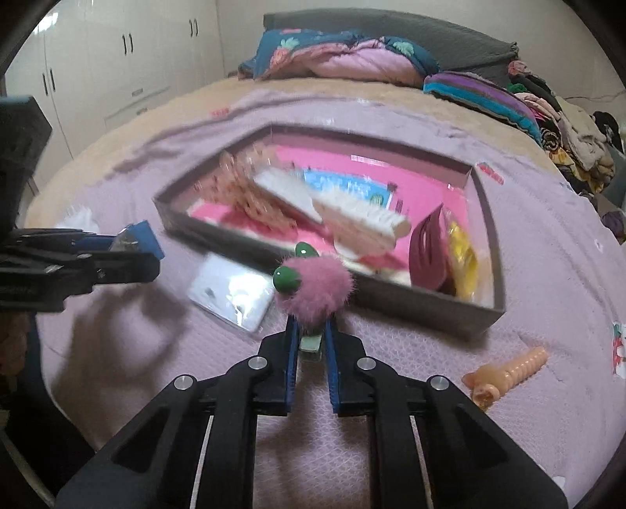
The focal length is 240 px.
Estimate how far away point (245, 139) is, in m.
0.293
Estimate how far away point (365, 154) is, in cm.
30.2
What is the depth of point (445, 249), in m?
0.150
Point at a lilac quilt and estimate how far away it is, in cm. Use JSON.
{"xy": [118, 343], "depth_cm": 13.5}
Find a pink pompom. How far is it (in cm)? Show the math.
Location: (327, 285)
Endpoints: (282, 308), (340, 262)
Size in the image = √((340 - 282)² + (308 - 262)²) = 74 px
Physical size ≈ 3.7 cm
Depth = focal length × physical size / size in the image = 240 × 3.7 / 74 = 12.0 cm
